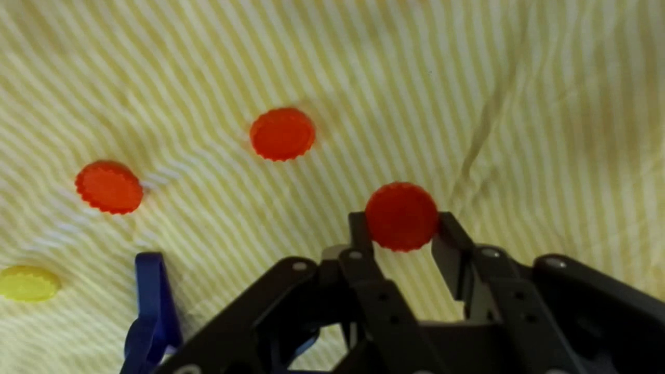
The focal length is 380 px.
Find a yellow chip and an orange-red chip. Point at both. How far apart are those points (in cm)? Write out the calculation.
Yellow chip: at (29, 283), depth ≈ 23.3 cm
Orange-red chip: at (403, 210), depth ≈ 15.1 cm
Gap in the image plane ≈ 22.0 cm
Depth gap = 23.3 − 15.1 = 8.2 cm
Total distance = √(gap in the image plane² + depth gap²) = √(22.0² + 8.2²) = 23.5 cm
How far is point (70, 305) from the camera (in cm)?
25.1
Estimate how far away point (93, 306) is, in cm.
25.2
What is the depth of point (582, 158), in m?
0.177
